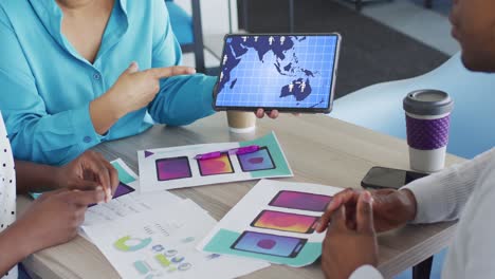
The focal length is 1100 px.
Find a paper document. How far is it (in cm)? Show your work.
Position in the image: (211, 168)
Endpoints: (140, 171), (286, 159)
Apparent size = √((286 − 140)² + (171 − 159)²) = 146 px
True size ≈ 28.0 cm
Depth = focal length × true size / apparent size = 1100 × 28.0 / 146 = 211.0 cm
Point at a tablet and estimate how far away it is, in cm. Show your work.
Position in the image: (278, 72)
Endpoints: (218, 78), (336, 67)
Apparent size = √((336 − 218)² + (78 − 67)²) = 119 px
True size ≈ 23.1 cm
Depth = focal length × true size / apparent size = 1100 × 23.1 / 119 = 213.5 cm
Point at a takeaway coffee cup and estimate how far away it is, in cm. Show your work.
Position in the image: (427, 128)
Endpoints: (426, 171), (428, 90)
Apparent size = √((428 − 426)² + (171 − 90)²) = 81 px
True size ≈ 15.0 cm
Depth = focal length × true size / apparent size = 1100 × 15.0 / 81 = 203.7 cm
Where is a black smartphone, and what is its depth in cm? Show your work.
Position in the image: (389, 178)
Endpoints: (361, 181), (427, 174)
Apparent size = √((427 − 361)² + (181 − 174)²) = 66 px
True size ≈ 12.2 cm
Depth = focal length × true size / apparent size = 1100 × 12.2 / 66 = 203.3 cm
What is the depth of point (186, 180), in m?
2.065
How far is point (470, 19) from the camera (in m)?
1.589
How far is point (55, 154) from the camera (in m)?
2.176
